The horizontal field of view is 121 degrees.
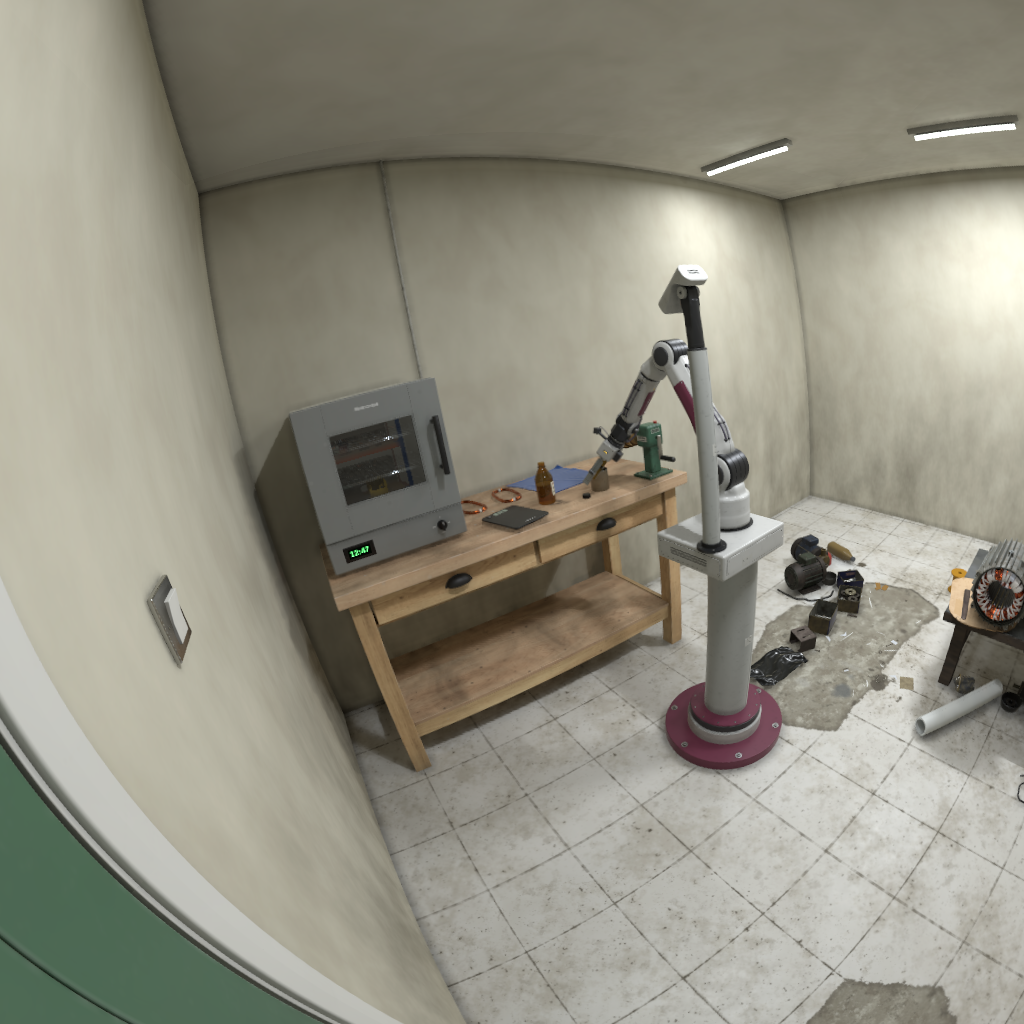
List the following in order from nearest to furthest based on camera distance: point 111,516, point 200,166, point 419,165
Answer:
1. point 111,516
2. point 200,166
3. point 419,165

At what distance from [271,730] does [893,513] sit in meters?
4.039

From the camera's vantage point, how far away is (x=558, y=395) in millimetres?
2346

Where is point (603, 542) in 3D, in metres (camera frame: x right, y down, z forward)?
(0.497, 0.166, 2.594)

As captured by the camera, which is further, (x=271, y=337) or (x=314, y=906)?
(x=271, y=337)

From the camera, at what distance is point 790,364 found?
3.187 m

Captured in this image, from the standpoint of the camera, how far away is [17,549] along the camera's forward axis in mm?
204

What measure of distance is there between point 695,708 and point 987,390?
112.12 inches

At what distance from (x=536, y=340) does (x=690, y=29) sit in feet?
5.127

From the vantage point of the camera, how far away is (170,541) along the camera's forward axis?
0.567 meters

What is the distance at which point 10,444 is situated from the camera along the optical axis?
21.2 cm

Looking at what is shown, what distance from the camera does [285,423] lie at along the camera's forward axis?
5.937ft

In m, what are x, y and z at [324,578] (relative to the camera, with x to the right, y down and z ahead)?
(-0.830, 0.294, 2.018)

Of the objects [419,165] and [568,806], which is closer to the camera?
[568,806]

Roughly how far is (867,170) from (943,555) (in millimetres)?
2551

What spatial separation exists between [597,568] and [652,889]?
1788mm

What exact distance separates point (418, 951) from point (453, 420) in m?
2.001

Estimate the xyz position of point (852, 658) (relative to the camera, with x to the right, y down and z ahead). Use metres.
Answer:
(1.584, 0.681, 1.790)

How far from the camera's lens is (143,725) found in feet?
1.017

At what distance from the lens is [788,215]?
2866mm

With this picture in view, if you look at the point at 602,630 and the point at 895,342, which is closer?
the point at 602,630

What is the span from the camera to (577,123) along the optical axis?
162.2 centimetres

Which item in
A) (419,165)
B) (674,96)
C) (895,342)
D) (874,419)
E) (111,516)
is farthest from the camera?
(874,419)
